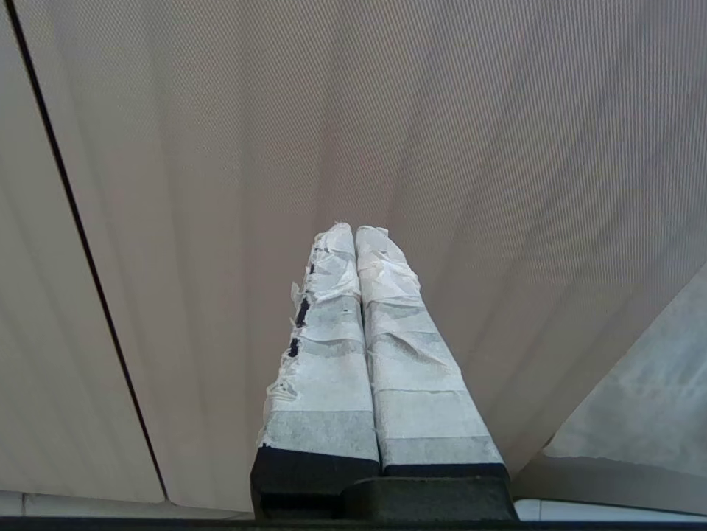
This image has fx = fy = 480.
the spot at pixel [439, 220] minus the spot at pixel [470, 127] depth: 4.0 centimeters
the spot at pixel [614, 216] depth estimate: 30.4 centimeters
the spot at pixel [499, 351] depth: 38.9 centimeters
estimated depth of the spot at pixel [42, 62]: 22.9 centimeters
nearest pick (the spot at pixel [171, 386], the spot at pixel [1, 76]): The spot at pixel [1, 76]
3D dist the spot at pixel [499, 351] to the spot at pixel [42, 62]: 35.6 centimeters
